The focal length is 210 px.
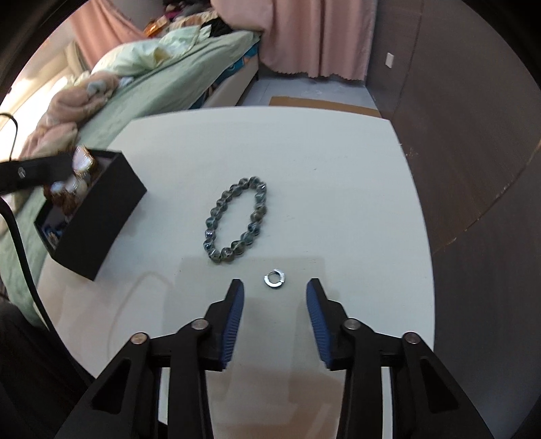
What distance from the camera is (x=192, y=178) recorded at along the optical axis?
0.20 meters

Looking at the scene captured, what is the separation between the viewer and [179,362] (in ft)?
0.18

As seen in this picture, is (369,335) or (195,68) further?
(195,68)

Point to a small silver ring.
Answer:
(273, 278)

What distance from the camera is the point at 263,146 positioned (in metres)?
0.21

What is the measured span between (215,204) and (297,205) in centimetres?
7.0

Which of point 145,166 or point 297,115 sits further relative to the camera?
point 297,115

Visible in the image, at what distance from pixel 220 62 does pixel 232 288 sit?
89.1 cm

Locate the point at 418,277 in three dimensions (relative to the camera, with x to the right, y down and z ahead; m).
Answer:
(0.113, 0.035, 0.131)

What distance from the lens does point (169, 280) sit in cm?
14.5

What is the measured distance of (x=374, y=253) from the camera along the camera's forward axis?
145mm

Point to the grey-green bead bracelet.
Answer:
(236,222)

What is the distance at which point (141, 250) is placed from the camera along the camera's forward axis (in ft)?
0.52

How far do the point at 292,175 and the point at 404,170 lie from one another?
12.2 cm

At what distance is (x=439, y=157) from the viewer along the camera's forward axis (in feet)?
1.60

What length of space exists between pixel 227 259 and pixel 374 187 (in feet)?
0.47

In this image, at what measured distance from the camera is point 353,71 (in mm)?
1094

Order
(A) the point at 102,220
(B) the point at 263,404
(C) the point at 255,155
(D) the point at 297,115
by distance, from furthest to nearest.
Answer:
(D) the point at 297,115 > (C) the point at 255,155 > (A) the point at 102,220 > (B) the point at 263,404

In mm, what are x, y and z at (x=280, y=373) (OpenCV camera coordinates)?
(4, 90, 110)
